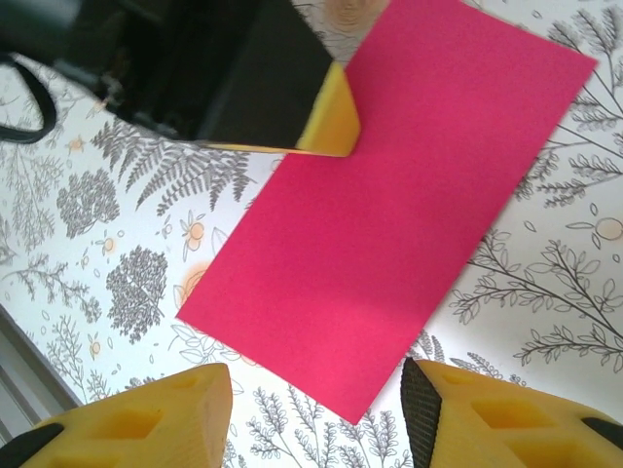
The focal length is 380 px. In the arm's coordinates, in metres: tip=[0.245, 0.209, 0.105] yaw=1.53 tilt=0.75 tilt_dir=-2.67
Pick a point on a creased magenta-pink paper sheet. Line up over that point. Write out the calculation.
Creased magenta-pink paper sheet: pixel (329, 277)
Where the gripper would land: (400, 345)
Error right in the image: about -0.031 m
Error up in the image: about 0.032 m
Image right, in the arm's axes = (cos(yaw), sin(yaw)) = (cos(1.53), sin(1.53)) = (0.041, 0.999)
Image up, in the arm's axes = (-sin(yaw), cos(yaw)) = (-0.999, 0.041)
Move = error right * image right + error up * image up = -0.031 * (0.041, 0.999) + 0.032 * (-0.999, 0.041) = (-0.033, -0.030) m
Target = tip + move = (0.245, 0.209) + (-0.033, -0.030) = (0.212, 0.179) m
Length of the move = sqrt((-0.033)^2 + (-0.030)^2) = 0.045 m
Lined up before moving (within 0.02 m)? 0.045 >= 0.02, so no
